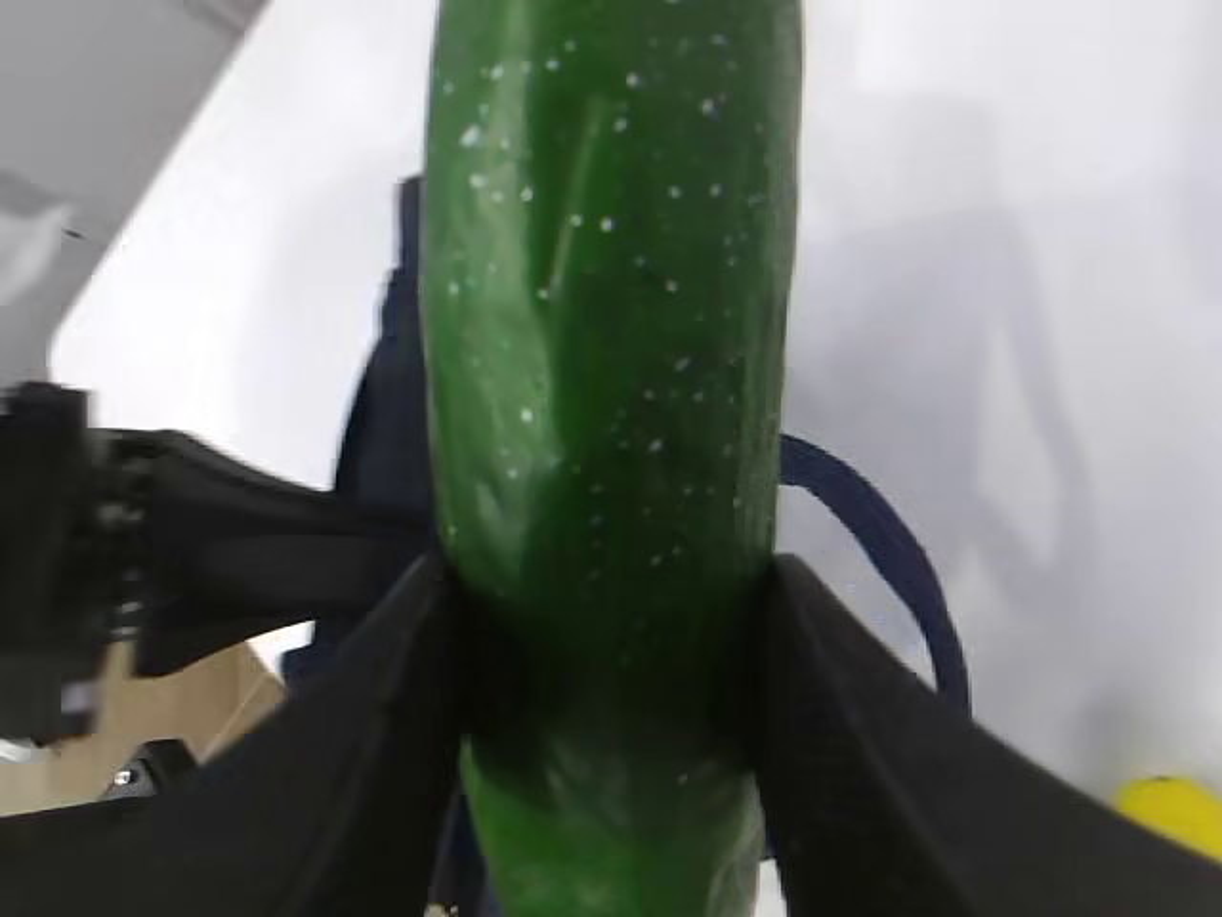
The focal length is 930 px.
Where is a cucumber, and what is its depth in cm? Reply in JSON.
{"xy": [613, 182], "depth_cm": 9.2}
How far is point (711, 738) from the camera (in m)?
0.110
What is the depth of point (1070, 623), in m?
0.361
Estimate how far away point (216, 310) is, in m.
0.580
